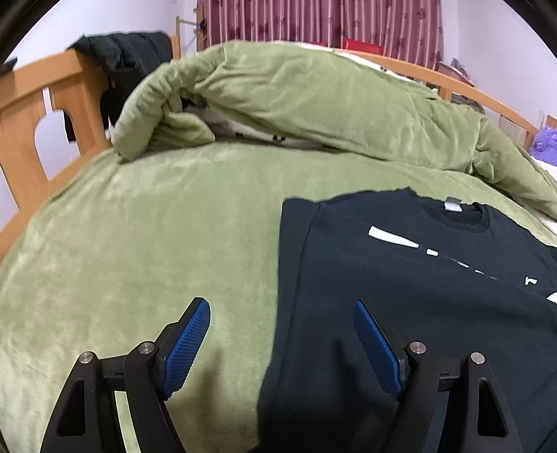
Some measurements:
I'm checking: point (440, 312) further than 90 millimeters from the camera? yes
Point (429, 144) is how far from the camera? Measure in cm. 41.7 centimeters
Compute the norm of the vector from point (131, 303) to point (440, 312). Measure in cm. 29.2 centimeters
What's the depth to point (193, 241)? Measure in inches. 9.8 inches
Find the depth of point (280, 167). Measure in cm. 39.1 centimeters
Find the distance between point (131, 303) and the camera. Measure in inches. 7.2 inches
